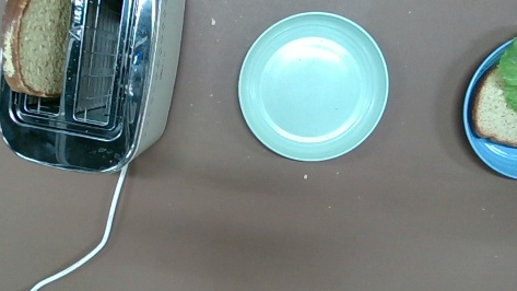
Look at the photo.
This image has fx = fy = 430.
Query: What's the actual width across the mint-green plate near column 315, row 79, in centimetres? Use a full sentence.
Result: Measured across, the mint-green plate near column 315, row 79 comes to 19.7 centimetres.
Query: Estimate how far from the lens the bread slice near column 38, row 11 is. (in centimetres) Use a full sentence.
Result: The bread slice near column 38, row 11 sits 39.1 centimetres from the camera.
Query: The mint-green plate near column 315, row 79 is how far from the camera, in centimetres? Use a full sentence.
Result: The range from the camera to the mint-green plate near column 315, row 79 is 57.9 centimetres.
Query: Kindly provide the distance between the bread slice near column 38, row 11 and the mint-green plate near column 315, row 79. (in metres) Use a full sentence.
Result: A straight line from the bread slice near column 38, row 11 to the mint-green plate near column 315, row 79 would be 0.356 metres long.
